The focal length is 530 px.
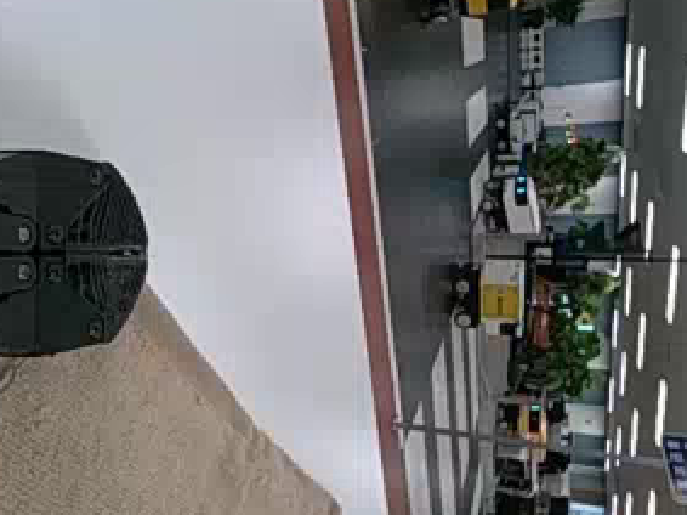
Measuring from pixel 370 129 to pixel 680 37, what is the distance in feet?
24.067

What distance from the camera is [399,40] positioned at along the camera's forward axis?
3.696m

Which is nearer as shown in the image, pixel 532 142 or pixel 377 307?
pixel 377 307

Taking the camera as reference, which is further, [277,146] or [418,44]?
[418,44]

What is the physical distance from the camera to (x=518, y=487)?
800.6 cm

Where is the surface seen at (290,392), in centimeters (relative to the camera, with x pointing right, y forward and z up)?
(-3.8, 36.9, -9.5)

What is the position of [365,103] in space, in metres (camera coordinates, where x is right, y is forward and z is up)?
(0.122, 3.020, 0.887)

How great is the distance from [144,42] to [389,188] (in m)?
3.288

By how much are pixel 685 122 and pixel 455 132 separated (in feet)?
13.606

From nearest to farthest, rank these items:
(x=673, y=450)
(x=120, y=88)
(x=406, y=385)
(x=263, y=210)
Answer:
1. (x=120, y=88)
2. (x=263, y=210)
3. (x=673, y=450)
4. (x=406, y=385)

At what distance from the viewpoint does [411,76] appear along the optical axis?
156.78 inches

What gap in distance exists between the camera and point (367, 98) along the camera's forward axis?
121.60 inches

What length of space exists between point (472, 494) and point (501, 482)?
1.766 meters

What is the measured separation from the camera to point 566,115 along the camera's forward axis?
13960mm

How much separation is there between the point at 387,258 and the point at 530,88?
12.431m

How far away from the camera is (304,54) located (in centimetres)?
37.9

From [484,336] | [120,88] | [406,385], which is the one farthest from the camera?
[484,336]

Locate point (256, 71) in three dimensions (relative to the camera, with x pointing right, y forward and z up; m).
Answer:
(-0.055, 0.325, 0.116)

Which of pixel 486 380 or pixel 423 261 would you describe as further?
pixel 486 380

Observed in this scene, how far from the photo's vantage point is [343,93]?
2.688 m

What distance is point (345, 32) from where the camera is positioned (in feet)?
8.931

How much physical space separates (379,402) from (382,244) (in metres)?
0.998

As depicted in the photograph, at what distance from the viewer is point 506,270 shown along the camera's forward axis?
5410 mm
